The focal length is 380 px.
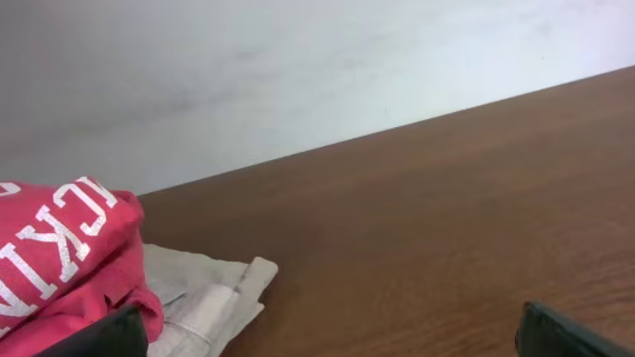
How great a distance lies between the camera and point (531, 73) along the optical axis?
1.978ft

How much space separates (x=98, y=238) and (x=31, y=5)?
1.510ft

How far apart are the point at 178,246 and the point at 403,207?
0.893 ft

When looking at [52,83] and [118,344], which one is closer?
[118,344]

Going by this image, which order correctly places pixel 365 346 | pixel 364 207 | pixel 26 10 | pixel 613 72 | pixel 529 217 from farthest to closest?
pixel 613 72
pixel 26 10
pixel 364 207
pixel 529 217
pixel 365 346

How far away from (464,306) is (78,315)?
0.260 metres

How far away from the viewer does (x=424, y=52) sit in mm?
576

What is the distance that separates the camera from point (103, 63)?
1.811 feet

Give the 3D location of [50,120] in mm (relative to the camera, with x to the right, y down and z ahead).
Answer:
(-394, -85, 581)

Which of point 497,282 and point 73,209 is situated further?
point 497,282

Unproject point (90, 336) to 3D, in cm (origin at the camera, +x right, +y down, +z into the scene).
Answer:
(-4.5, 3.1, 7.7)

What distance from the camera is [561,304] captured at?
0.269m

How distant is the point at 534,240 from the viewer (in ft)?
1.083

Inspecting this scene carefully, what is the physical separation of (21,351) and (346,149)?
18.29 inches

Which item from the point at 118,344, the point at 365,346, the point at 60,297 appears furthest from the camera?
the point at 365,346

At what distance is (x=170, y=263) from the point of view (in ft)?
1.399

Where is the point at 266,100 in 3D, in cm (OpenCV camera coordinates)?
(-7.6, -11.9, 59.2)

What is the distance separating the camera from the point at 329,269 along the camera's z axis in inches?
14.44

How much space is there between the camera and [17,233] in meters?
0.214

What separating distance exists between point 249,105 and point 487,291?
431 millimetres

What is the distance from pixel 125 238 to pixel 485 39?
22.07 inches

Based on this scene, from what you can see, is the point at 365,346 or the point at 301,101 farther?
the point at 301,101

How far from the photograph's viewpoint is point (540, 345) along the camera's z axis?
82 mm
